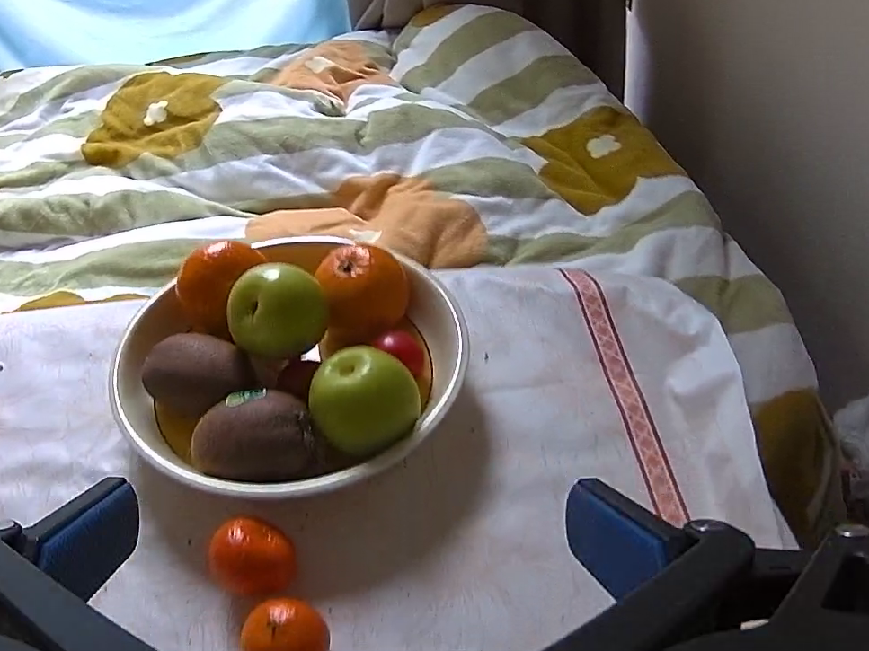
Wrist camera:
- Put a dot at the midpoint of the green apple @ column 364, row 400 and the mandarin @ column 209, row 269: is the green apple @ column 364, row 400 to the dot's right or left?
- Right
- To grab the green apple @ column 364, row 400 from the side while staying clear of the mandarin @ column 209, row 269, approach from its right or left side, camera's view?
- Right
